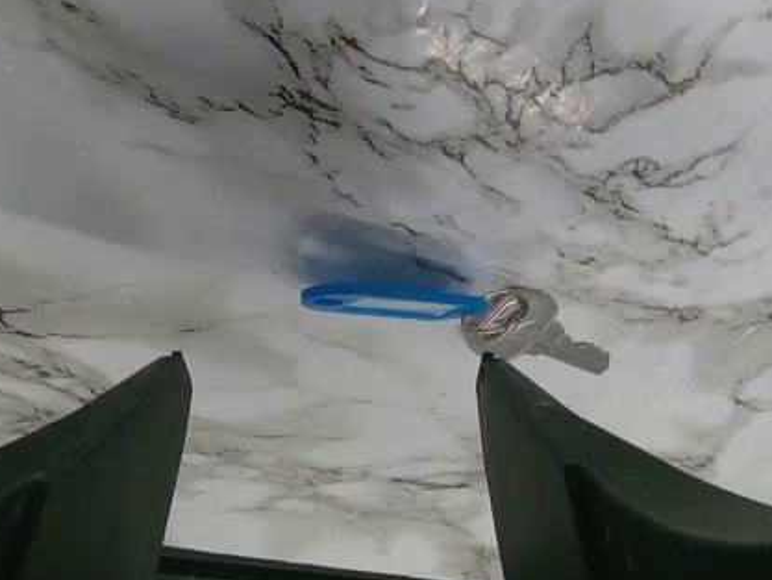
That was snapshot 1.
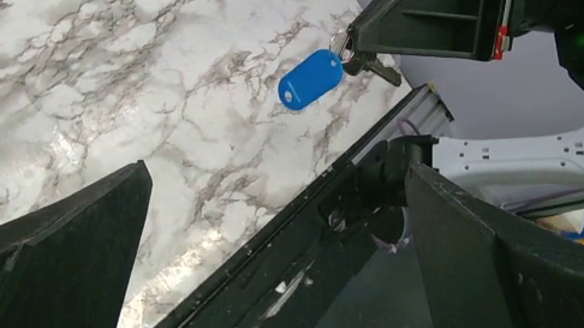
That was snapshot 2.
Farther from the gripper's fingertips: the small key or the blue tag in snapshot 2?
The small key

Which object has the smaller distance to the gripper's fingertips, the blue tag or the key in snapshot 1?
The blue tag

